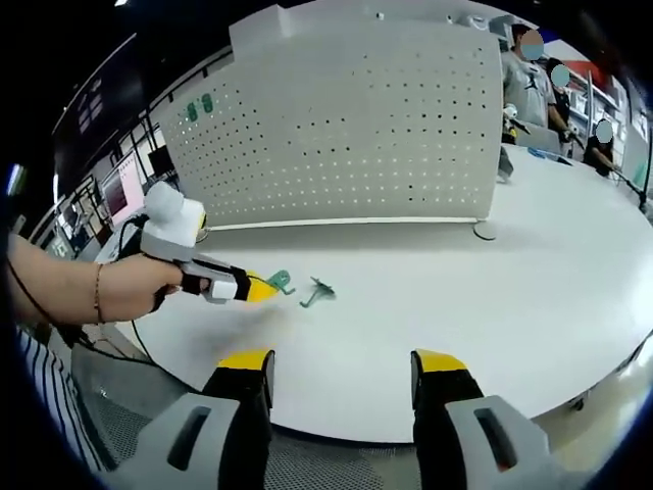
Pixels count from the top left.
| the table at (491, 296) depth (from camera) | 24.7cm |
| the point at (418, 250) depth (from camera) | 34.3cm |
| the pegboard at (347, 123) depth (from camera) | 30.4cm |
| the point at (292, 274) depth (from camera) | 35.2cm |
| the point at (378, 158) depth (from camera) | 33.6cm |
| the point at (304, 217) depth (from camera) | 45.1cm |
